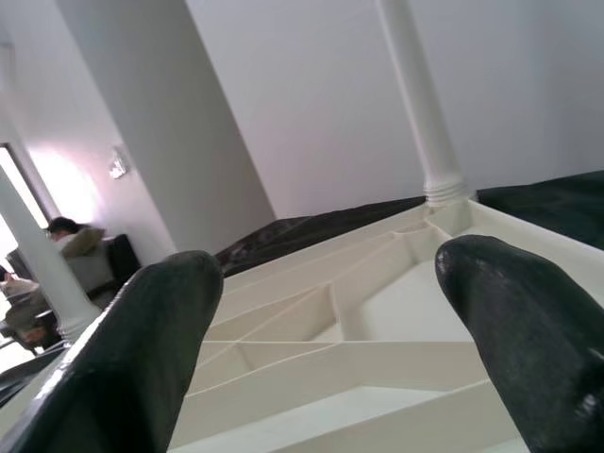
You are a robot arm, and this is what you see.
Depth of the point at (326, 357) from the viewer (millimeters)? 228 mm
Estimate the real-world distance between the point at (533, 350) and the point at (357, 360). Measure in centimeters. 16.9 cm
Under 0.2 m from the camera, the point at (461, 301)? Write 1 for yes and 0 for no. 1
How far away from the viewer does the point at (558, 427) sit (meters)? 0.062 m
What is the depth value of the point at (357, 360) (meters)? 0.223 m
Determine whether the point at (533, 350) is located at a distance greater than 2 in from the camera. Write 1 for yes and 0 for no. 1
